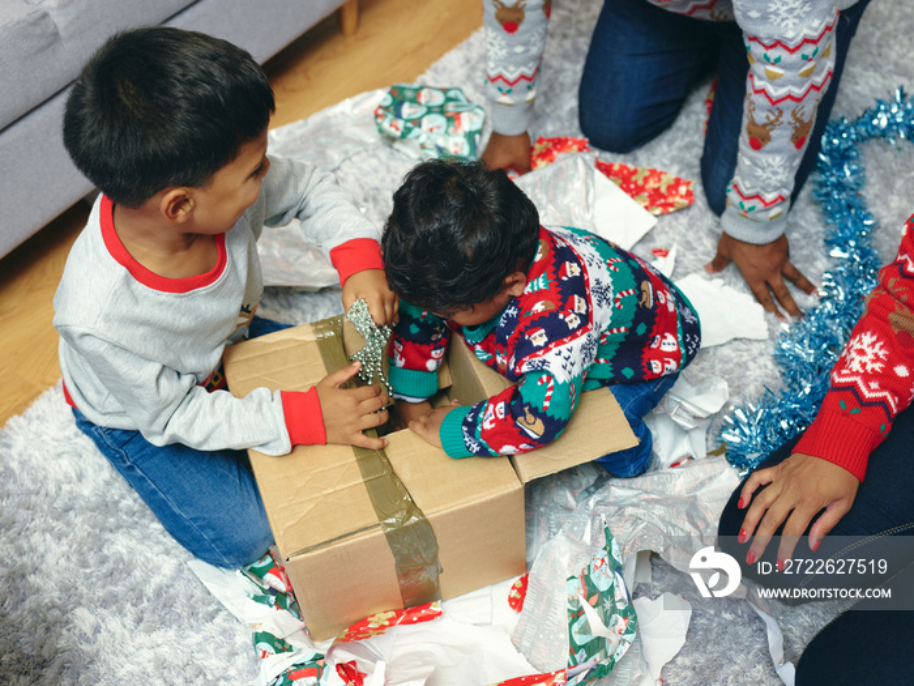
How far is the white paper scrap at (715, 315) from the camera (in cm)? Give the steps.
Edges: (674, 281), (767, 338)
Physical size ≈ 17.2 cm
Apparent size = √((767 - 674)² + (338 - 281)²) = 109 px
Focal length ≈ 780 px
Depth = focal length × physical size / apparent size = 780 × 17.2 / 109 = 123.1 cm
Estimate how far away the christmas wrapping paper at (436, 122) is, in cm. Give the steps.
Edges: (374, 115), (484, 122)
Physical size ≈ 20.9 cm
Apparent size = √((484 - 374)² + (122 - 115)²) = 110 px
Depth = focal length × physical size / apparent size = 780 × 20.9 / 110 = 148.2 cm
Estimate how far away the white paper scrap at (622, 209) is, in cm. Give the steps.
Edges: (594, 171), (656, 223)
Physical size ≈ 14.0 cm
Apparent size = √((656 - 594)² + (223 - 171)²) = 81 px
Depth = focal length × physical size / apparent size = 780 × 14.0 / 81 = 134.8 cm
